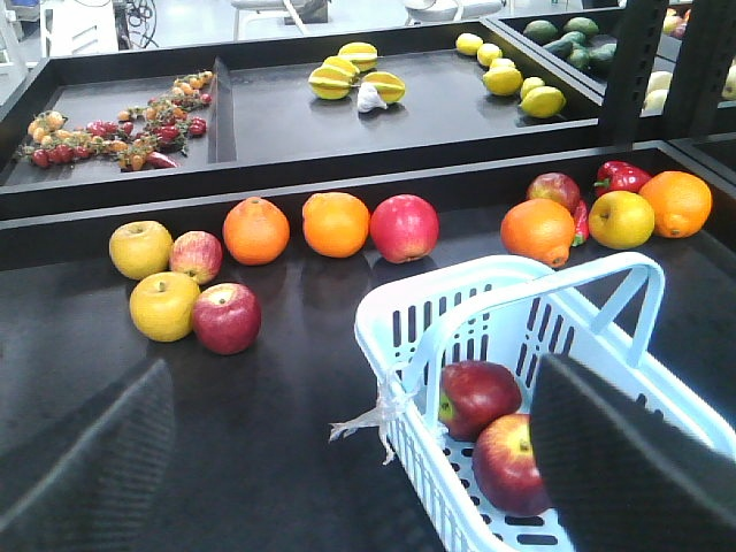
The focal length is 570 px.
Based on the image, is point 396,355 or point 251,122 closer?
point 396,355

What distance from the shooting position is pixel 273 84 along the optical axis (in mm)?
1407

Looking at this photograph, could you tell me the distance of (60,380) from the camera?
2.093 feet

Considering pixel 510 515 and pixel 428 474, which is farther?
pixel 510 515

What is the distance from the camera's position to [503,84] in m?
1.256

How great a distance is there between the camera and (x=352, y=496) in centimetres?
51.2

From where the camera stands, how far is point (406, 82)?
1.382m

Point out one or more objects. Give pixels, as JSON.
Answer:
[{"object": "basket", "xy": [414, 345]}]

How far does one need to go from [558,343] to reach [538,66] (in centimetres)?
91.0

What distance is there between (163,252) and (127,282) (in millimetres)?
74

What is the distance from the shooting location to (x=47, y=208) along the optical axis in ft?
2.889

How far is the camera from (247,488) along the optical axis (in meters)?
0.522

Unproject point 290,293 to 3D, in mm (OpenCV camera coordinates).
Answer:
(-88, 57, 752)

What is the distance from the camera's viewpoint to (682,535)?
0.071 m

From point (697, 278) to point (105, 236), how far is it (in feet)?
2.631

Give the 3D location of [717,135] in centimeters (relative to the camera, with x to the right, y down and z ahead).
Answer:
(58.7, -18.9, 94.0)

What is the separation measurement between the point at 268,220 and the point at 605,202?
45.7cm

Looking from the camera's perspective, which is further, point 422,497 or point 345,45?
point 345,45
